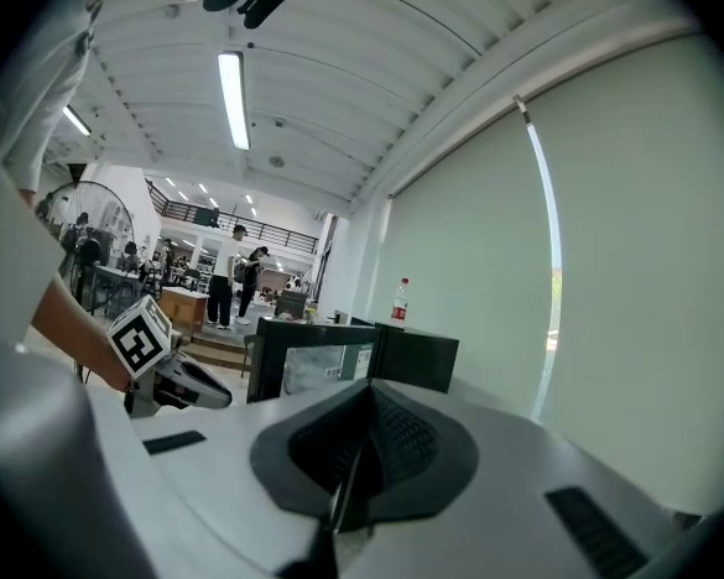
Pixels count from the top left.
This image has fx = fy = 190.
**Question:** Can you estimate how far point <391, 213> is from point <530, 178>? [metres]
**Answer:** about 1.648 m

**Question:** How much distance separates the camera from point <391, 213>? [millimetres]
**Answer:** about 2203 mm

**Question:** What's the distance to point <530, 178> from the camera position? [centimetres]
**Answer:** about 68.0 cm

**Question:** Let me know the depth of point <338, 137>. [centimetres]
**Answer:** about 179.9 cm

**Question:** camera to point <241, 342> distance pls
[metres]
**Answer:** about 2.583 m

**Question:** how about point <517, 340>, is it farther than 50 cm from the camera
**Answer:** yep

